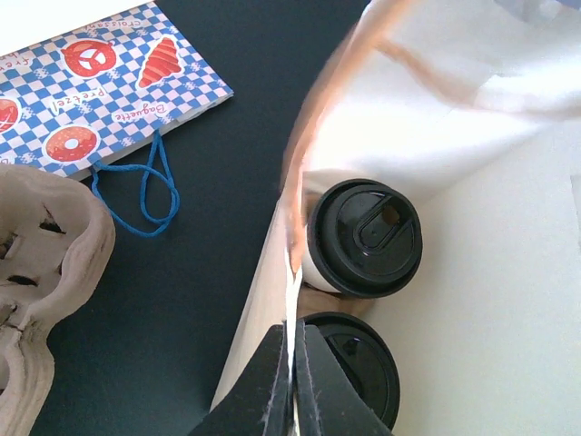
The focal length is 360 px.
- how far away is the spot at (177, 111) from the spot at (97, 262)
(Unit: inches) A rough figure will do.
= 7
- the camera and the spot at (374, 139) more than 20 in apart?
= No
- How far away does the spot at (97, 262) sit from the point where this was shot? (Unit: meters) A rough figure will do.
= 0.27
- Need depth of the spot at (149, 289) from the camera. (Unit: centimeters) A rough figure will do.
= 32
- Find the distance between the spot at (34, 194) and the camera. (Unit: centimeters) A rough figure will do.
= 26
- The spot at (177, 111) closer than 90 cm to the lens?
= Yes
